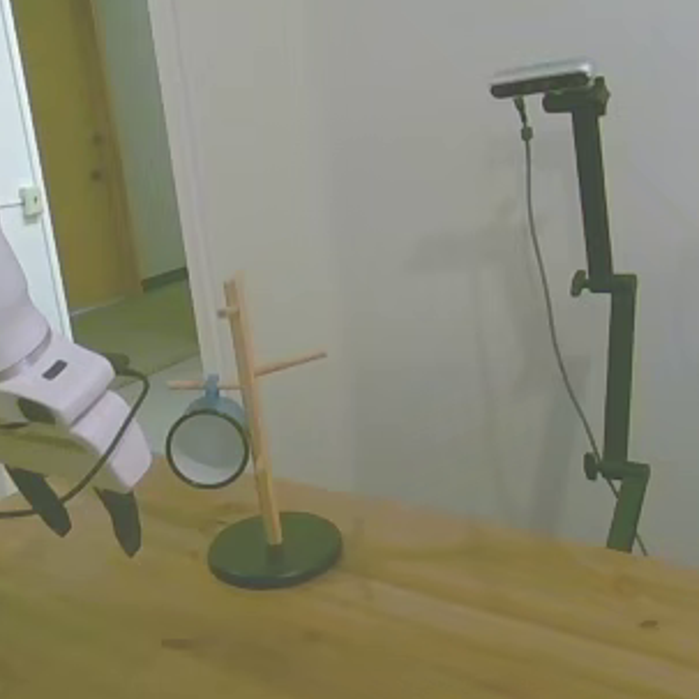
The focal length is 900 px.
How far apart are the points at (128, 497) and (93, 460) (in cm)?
7.4
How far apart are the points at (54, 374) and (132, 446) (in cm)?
8.3
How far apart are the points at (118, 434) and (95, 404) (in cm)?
2.9
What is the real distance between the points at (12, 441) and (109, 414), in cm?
11.9
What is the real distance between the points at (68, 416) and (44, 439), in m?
0.081
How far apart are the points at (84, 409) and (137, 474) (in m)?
0.073
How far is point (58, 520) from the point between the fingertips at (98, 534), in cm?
4.2
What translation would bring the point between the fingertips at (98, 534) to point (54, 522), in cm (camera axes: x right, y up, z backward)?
-4.2, 0.9, -0.7
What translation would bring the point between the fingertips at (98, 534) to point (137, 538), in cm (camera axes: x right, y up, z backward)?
4.0, 0.2, 2.9
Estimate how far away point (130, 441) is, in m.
0.706
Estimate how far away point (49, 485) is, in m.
0.827
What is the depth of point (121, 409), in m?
0.702
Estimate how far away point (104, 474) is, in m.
0.715
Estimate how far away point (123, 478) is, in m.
0.704
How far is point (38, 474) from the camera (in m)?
0.814
